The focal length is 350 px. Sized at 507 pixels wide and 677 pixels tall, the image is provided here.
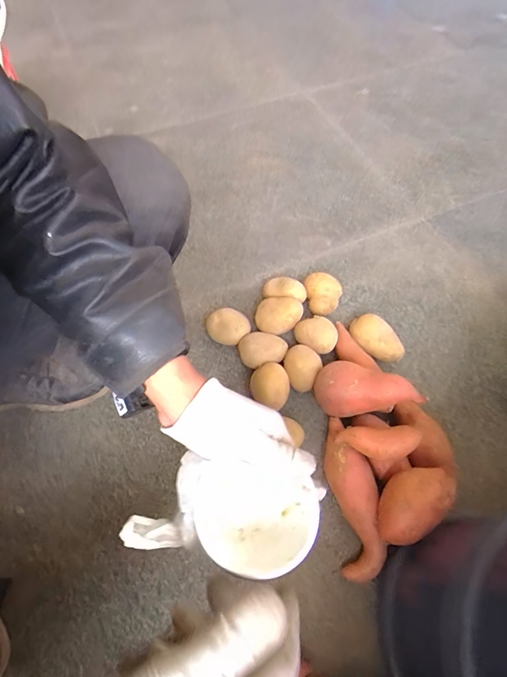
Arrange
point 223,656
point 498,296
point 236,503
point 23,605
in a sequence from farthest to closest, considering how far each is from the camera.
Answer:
point 498,296, point 23,605, point 236,503, point 223,656

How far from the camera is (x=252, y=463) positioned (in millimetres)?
276

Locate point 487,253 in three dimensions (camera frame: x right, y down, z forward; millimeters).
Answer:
(465, -169, 704)

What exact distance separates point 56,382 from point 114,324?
13.42 inches

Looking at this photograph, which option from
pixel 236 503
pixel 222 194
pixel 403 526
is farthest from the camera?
pixel 222 194

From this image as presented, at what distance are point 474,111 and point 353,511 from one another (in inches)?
37.73

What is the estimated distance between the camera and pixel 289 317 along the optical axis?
582 mm

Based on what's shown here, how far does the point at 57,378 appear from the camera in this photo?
0.543 m

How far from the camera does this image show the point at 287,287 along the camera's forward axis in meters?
0.611

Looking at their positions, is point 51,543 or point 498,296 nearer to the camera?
point 51,543

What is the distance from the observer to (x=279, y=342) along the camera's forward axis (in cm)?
57.6

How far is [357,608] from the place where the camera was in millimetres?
443

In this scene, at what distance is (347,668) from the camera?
417 mm

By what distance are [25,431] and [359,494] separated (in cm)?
51.0

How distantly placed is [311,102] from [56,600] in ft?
3.817

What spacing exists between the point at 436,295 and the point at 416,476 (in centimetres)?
36.0

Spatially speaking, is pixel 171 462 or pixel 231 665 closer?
pixel 231 665

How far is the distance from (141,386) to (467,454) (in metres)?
0.500

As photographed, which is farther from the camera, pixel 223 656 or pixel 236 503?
pixel 236 503

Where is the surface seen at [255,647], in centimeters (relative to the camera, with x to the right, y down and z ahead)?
(0.1, 16.9, 19.4)

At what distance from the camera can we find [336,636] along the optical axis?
42.9 centimetres

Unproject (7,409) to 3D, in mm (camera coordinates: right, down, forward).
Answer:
(-378, 109, 544)

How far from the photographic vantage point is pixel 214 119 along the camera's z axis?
964mm
